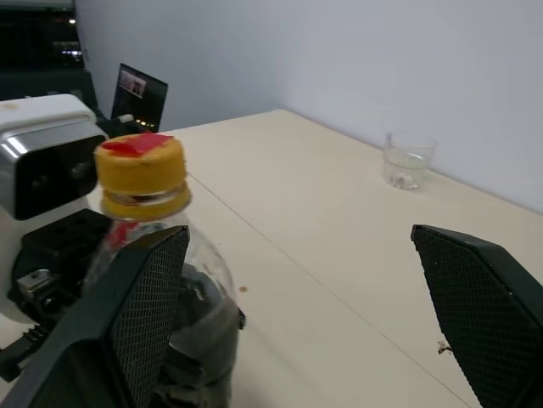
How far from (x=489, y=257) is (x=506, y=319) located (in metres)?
0.014

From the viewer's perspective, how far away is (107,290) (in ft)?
0.211

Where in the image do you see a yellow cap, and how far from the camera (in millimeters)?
(139, 175), 103 millimeters

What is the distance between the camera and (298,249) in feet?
1.410

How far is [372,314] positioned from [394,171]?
0.988ft

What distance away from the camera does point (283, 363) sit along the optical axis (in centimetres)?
29.6

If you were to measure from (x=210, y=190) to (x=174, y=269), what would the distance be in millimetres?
456

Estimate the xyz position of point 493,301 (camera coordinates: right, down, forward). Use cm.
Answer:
(4.5, 2.0, 6.7)

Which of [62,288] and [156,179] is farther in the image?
[62,288]

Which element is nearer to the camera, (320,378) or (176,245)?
(176,245)

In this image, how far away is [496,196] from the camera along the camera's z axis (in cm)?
57.6

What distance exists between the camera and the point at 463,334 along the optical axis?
7.7 cm

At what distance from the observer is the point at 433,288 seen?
0.302 feet

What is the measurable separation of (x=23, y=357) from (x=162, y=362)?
4.90 inches

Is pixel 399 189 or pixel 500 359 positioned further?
pixel 399 189

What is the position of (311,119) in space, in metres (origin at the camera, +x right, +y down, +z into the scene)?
(0.110, -0.203, 0.831)

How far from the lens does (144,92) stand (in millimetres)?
948

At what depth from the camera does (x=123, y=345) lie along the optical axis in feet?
0.197
